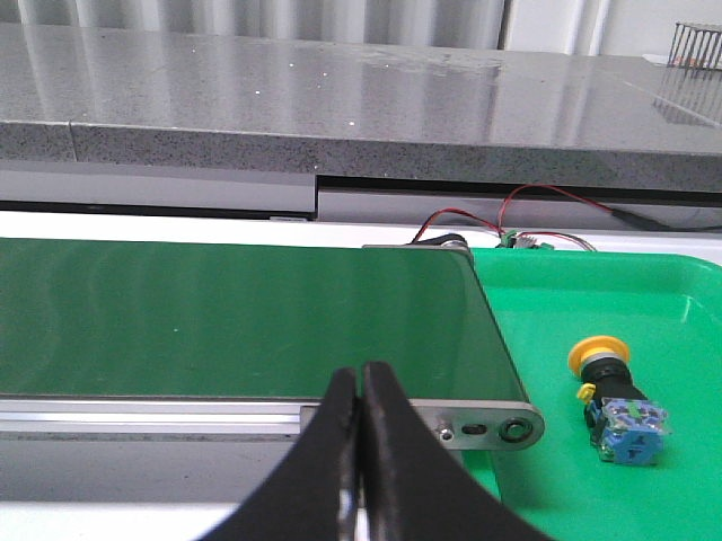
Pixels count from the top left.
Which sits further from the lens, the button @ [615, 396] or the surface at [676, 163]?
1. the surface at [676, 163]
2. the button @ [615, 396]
1. the surface at [676, 163]
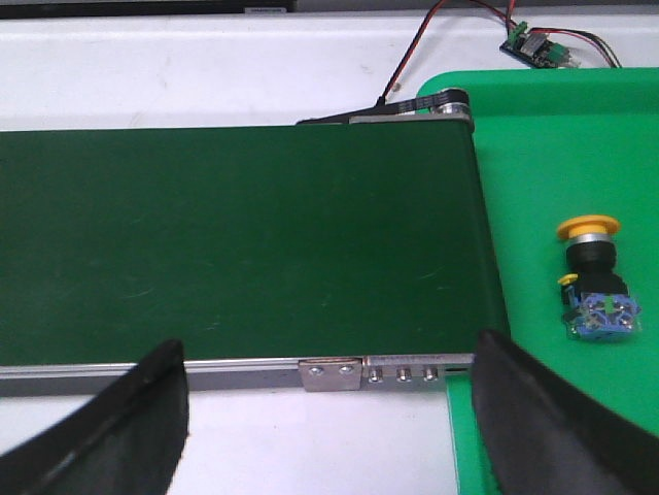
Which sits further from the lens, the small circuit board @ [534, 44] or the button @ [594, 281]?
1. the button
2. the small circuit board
2. the small circuit board
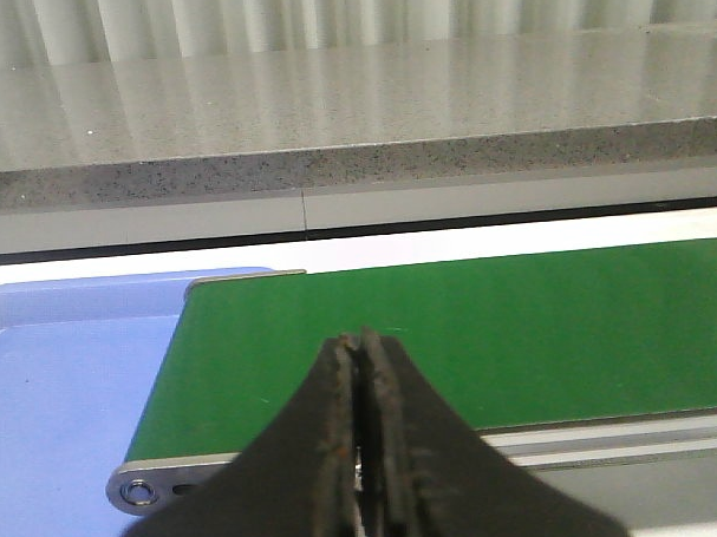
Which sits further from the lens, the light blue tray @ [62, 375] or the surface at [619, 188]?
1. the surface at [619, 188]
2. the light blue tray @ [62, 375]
1. the surface at [619, 188]
